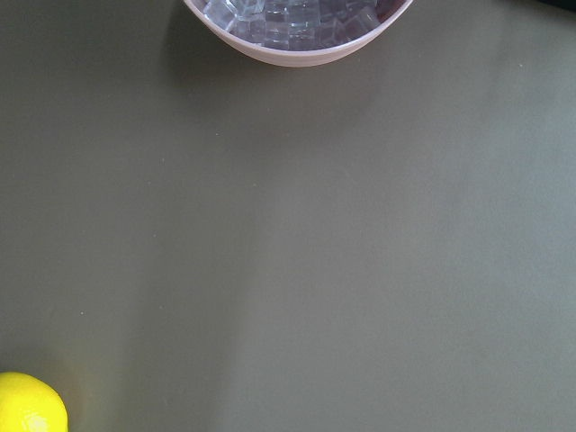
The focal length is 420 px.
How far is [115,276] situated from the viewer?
378 millimetres

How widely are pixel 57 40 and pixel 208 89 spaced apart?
14.8 cm

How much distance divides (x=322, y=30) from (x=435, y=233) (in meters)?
0.201

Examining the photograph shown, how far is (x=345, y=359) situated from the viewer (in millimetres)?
374

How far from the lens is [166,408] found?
1.226 ft

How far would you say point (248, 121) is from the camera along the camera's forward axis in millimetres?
382

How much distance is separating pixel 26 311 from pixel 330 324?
0.906ft

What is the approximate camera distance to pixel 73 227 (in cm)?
37.9

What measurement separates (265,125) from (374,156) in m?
0.104

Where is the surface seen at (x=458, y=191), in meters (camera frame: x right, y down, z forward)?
(0.154, -0.021, 0.379)

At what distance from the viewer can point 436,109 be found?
38.2 cm

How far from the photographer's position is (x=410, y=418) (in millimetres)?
372

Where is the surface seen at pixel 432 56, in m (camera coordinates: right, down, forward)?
(0.132, -0.146, 0.384)

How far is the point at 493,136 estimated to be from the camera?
0.381 metres

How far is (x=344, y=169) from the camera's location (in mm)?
380

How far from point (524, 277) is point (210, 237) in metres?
0.287

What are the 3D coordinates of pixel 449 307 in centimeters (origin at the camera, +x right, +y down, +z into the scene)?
(14.5, 8.4, 37.6)

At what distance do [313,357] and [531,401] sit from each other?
0.200 meters
